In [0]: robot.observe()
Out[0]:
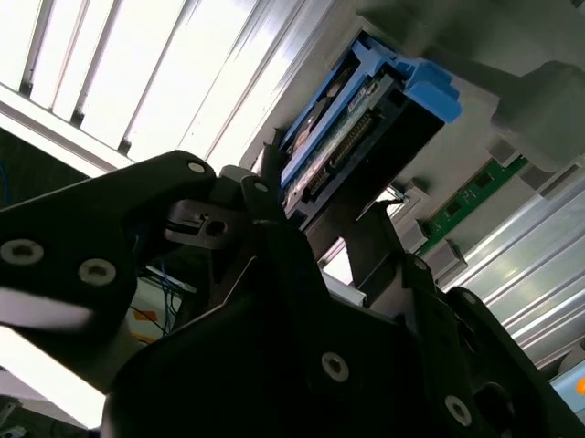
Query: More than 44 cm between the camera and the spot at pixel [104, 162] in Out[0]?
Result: nope
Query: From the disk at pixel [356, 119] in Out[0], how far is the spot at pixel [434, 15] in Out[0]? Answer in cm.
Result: 15.5 cm
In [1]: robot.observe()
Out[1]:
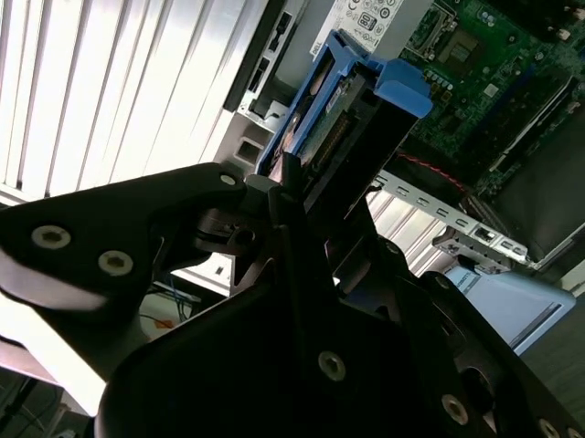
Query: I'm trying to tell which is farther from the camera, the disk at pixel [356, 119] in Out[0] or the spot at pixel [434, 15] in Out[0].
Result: the spot at pixel [434, 15] in Out[0]
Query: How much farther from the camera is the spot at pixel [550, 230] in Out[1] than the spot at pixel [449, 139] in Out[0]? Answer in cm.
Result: 10.7 cm
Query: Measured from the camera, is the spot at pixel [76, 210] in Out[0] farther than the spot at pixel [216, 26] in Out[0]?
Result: nope
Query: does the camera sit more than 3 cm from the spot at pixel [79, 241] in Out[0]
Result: yep
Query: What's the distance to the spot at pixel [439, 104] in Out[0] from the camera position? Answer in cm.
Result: 10.1 cm
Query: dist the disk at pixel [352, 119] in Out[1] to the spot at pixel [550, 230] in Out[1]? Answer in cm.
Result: 34.8 cm
